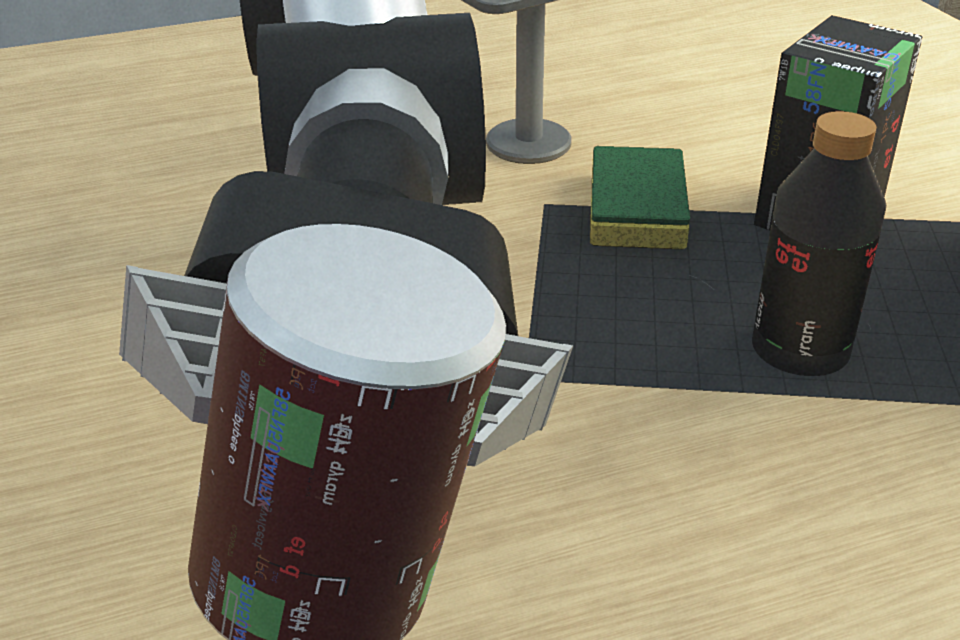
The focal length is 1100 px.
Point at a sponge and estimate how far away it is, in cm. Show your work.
Location: (639, 198)
Edges: (591, 195), (687, 199)
Span in the image = √((687 - 591)² + (199 - 195)²) = 96 px
True span ≈ 6.6 cm
Depth = focal length × true span / span in the image = 1100 × 6.6 / 96 = 75.6 cm
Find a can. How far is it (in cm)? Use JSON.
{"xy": [338, 433], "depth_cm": 26.6}
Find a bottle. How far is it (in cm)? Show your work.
Location: (821, 251)
Edges: (796, 374), (849, 112)
Span in the image = √((849 - 796)² + (374 - 112)²) = 267 px
True span ≈ 15.3 cm
Depth = focal length × true span / span in the image = 1100 × 15.3 / 267 = 63.0 cm
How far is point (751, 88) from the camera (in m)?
0.954
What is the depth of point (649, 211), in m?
0.740
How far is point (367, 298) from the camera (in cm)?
28.2
